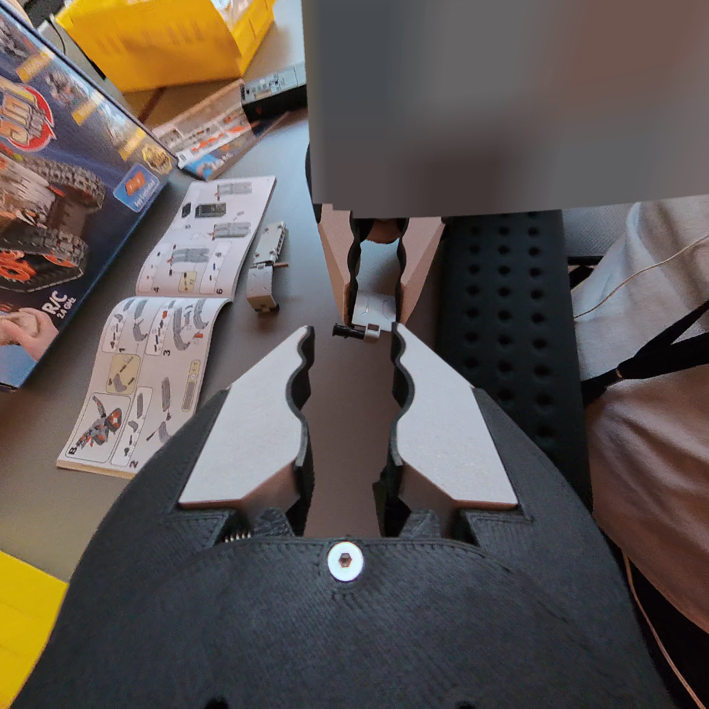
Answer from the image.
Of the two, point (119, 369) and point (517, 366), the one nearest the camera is point (517, 366).
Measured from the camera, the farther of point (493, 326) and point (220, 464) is point (493, 326).
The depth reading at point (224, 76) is 0.500 meters.
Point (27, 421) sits 0.297 meters from the camera.
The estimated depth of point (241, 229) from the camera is 0.347 meters.
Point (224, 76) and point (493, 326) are 0.614 meters apart.
